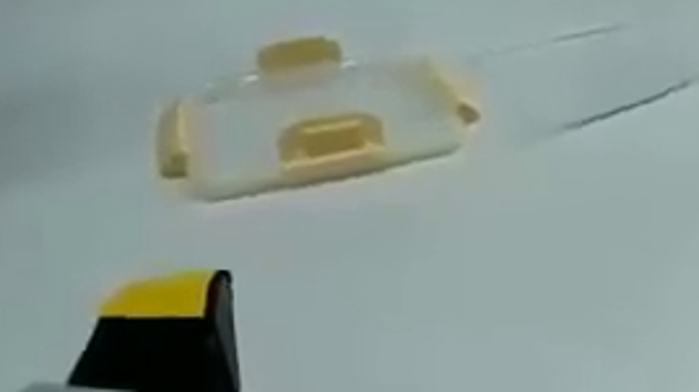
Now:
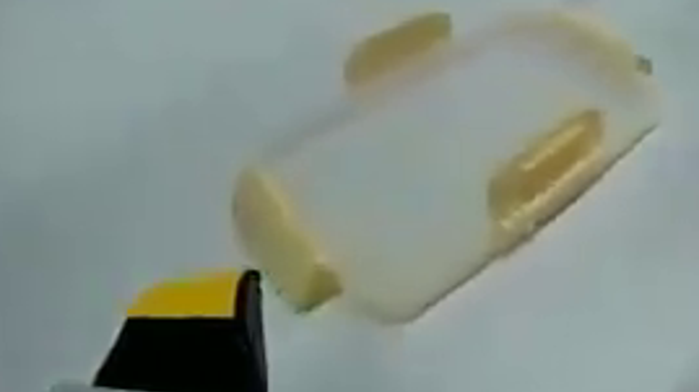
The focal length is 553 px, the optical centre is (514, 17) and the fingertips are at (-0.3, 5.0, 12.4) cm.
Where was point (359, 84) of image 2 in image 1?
[266, 73]
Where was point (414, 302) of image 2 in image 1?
[219, 191]
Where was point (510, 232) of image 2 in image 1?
[293, 173]
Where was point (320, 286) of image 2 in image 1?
[176, 163]
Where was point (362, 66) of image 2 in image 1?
[269, 61]
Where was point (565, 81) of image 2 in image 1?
[405, 108]
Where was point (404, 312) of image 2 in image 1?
[211, 195]
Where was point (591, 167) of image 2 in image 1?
[367, 155]
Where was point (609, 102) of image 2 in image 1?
[415, 123]
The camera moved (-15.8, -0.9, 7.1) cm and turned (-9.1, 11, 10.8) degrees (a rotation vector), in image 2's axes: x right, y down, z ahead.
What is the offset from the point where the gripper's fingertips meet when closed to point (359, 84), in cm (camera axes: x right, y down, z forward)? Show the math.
Same point in image 1: (266, 73)
Lens distortion: too large to triangulate
Depth ≈ 24.7 cm
Right of the camera ≈ -7.1 cm
Down from the camera ≈ 3.1 cm
From the fingertips = (right, down, depth) - fingertips = (-7.1, 3.1, 24.7) - (-0.3, 5.0, 12.4) = (-6.8, -1.9, 12.3) cm
Is that point where the fingertips would close? no
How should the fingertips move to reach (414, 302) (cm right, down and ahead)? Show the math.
Same point in image 1: (219, 191)
Lens distortion: too large to triangulate
Depth ≈ 17.4 cm
Right of the camera ≈ -3.5 cm
Down from the camera ≈ 10.1 cm
From the fingertips = (right, down, depth) - fingertips = (-3.5, 10.1, 17.4) - (-0.3, 5.0, 12.4) = (-3.2, 5.1, 5.0) cm
Is that point where the fingertips would close? no
